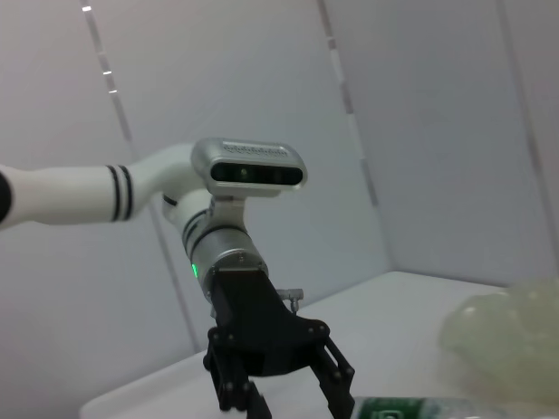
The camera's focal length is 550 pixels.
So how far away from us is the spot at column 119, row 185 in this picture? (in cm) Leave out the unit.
53.7
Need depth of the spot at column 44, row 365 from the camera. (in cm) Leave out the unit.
88.9
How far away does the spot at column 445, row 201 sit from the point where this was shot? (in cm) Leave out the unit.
87.0
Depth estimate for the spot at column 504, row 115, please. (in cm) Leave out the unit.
70.3
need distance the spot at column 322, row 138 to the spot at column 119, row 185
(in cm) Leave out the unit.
55.5
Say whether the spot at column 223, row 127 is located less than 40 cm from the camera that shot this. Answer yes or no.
No
